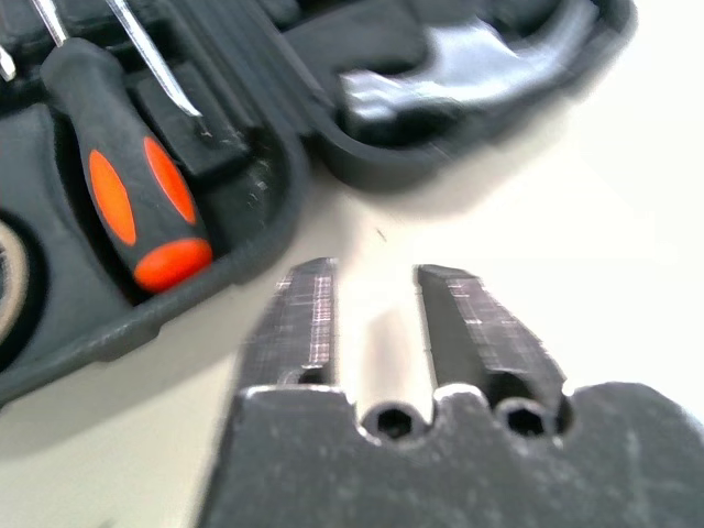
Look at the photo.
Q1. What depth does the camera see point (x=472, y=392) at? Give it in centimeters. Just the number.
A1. 6.0

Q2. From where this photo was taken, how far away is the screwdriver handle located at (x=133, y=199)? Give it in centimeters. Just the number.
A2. 12.8

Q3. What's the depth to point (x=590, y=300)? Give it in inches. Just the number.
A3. 5.3

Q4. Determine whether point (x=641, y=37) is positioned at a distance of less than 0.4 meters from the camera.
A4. yes

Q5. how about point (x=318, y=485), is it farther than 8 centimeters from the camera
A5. no

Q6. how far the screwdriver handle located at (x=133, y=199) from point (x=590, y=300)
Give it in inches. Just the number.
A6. 5.6

